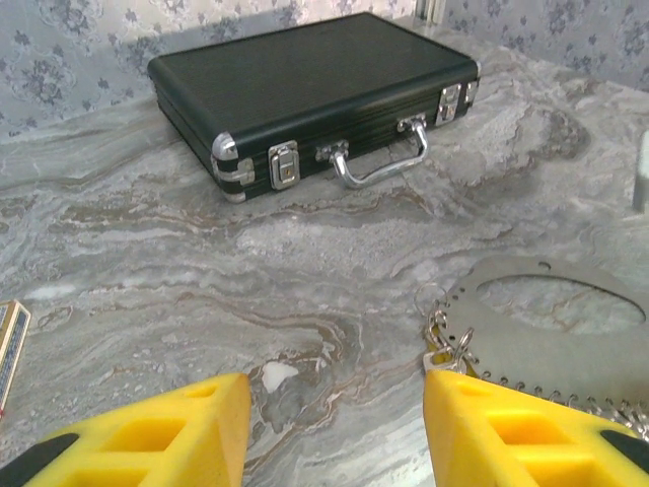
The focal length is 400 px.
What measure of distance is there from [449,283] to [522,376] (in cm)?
7.8

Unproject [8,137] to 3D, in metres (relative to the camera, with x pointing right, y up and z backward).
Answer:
(-0.348, 0.116, -0.426)

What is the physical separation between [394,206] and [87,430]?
0.306 metres

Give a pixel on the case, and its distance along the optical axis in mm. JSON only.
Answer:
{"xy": [305, 81], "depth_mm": 373}

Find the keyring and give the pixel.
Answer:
(442, 357)

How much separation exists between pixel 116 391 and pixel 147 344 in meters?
0.032

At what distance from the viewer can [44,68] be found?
43.7 cm

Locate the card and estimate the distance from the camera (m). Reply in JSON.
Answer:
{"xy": [10, 340], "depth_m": 0.242}

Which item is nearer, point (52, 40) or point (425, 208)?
point (425, 208)

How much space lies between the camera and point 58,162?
39.5 centimetres

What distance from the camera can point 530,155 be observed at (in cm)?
40.4

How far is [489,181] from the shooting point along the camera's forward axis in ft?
1.231

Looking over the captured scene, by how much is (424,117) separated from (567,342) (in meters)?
0.248

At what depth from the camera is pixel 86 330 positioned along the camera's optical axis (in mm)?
262

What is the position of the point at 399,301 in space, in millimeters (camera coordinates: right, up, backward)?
(49, -40, -279)

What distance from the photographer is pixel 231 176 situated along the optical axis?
1.050ft

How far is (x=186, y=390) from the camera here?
8.1cm

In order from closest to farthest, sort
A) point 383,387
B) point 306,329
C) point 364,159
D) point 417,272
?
point 383,387
point 306,329
point 417,272
point 364,159

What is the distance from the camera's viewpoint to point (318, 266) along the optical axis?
30.1cm

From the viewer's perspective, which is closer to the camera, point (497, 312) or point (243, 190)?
point (497, 312)
